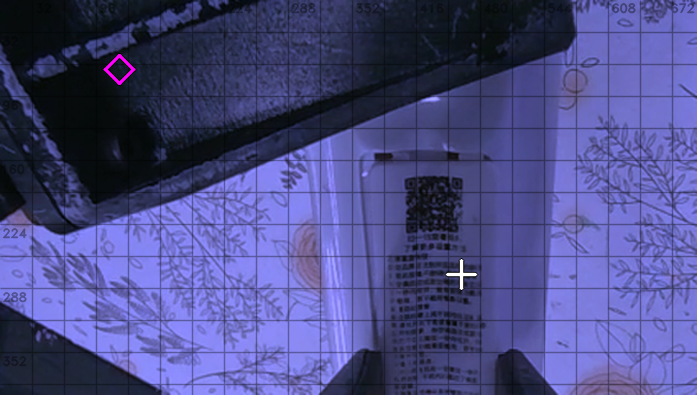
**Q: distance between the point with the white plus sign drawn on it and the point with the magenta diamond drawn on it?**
Around 67 millimetres

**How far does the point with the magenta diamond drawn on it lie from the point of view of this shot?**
Around 116 millimetres

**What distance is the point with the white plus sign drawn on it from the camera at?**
Around 132 millimetres

